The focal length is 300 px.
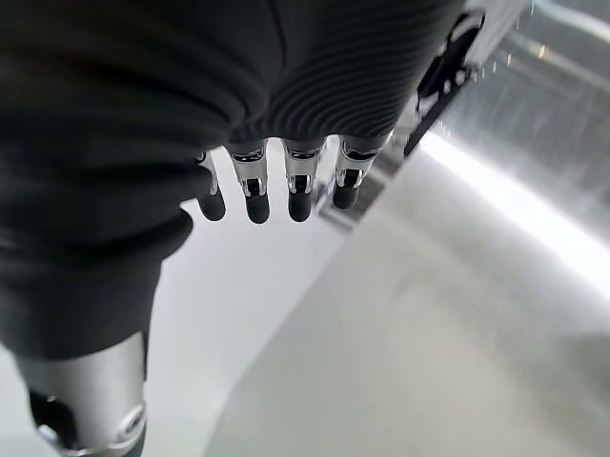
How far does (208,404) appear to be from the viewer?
2.542 ft

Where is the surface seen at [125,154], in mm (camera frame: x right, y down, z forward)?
(-26, -14, 48)

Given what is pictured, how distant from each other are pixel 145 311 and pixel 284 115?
0.181 ft

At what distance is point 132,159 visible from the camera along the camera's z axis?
5.0 centimetres

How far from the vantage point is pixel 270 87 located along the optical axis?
0.201 ft

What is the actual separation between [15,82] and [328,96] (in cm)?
5.5

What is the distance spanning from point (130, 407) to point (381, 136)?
94 mm

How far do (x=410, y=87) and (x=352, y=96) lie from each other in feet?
0.05

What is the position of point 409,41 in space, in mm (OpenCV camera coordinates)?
(23, -39, 58)

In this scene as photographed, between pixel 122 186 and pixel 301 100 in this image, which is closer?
pixel 122 186

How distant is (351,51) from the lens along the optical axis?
0.192 feet

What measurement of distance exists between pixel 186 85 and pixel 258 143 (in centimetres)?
5.1

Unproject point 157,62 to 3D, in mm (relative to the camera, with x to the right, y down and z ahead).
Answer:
(-19, -26, 44)

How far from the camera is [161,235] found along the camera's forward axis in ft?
0.19

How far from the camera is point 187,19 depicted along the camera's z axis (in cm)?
4.1

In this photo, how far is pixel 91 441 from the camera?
0.06 meters

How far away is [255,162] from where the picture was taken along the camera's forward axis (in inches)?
5.07

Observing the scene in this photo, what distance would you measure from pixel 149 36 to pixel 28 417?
2.615ft

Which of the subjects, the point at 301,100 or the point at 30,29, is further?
the point at 301,100

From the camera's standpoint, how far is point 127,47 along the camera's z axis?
41 mm

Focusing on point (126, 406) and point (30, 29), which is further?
point (126, 406)
